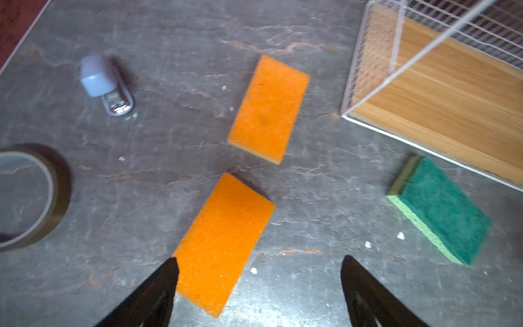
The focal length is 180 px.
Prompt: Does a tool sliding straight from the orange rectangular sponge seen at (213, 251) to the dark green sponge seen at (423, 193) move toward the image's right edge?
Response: Yes

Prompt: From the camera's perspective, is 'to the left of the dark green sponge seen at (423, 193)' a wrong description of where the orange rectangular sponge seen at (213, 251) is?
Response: No

